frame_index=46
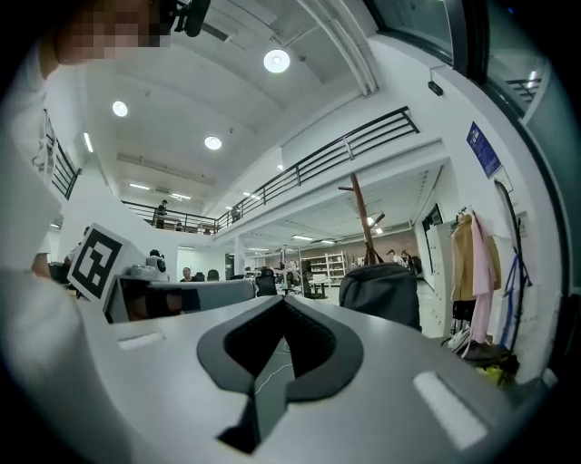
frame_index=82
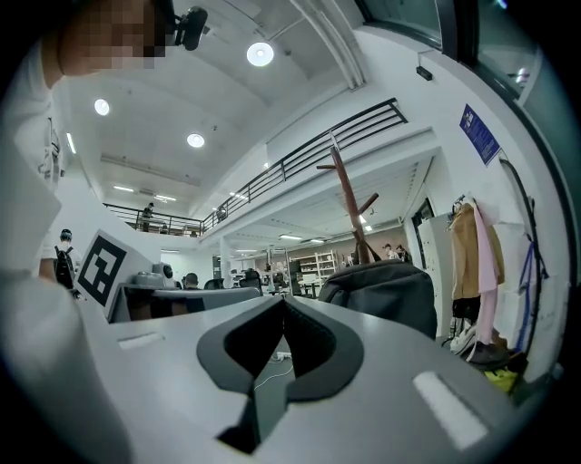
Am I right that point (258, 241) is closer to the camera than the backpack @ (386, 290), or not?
No.
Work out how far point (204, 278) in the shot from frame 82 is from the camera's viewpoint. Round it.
That's 6.3 m.
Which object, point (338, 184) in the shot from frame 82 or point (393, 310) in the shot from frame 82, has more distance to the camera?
Farther: point (338, 184) in the shot from frame 82
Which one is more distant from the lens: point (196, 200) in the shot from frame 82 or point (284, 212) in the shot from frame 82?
Probably point (196, 200) in the shot from frame 82.
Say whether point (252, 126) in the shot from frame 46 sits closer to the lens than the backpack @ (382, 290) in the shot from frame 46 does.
No.
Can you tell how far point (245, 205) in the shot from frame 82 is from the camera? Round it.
That's 3.5 m.
